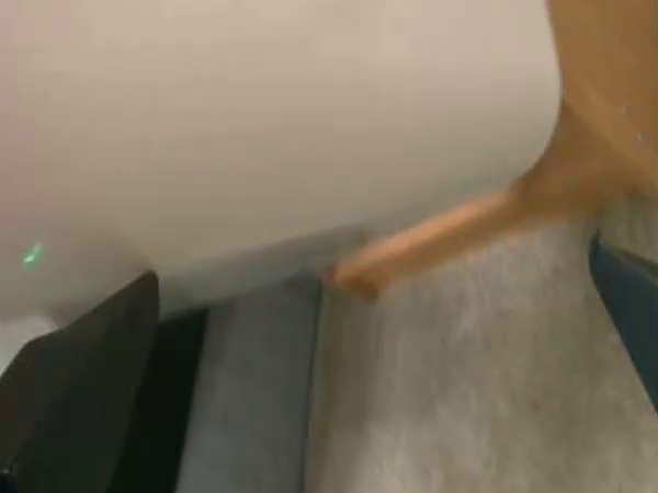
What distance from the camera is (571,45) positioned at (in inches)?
14.94

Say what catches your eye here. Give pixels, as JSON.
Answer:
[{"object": "cream trash can", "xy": [190, 43]}]

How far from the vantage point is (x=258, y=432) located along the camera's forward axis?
0.70 metres

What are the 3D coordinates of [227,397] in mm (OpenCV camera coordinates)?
(-131, 145, 691)

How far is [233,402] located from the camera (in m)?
0.69

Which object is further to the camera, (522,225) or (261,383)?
(261,383)

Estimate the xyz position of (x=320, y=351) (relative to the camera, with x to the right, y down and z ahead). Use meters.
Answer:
(-0.013, 0.114, 0.785)

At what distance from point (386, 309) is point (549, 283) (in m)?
0.25

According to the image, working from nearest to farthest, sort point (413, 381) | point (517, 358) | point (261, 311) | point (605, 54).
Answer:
point (605, 54) → point (517, 358) → point (413, 381) → point (261, 311)

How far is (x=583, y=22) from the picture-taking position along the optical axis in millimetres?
395

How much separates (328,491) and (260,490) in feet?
0.28

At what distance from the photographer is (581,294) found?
0.45m

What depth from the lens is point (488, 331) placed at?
53.0cm

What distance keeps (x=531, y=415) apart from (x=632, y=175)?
0.563 ft

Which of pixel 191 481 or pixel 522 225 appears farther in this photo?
pixel 191 481

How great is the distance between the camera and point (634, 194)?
1.443ft

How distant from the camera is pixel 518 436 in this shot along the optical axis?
46.9 cm

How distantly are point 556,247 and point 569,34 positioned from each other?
0.16 meters
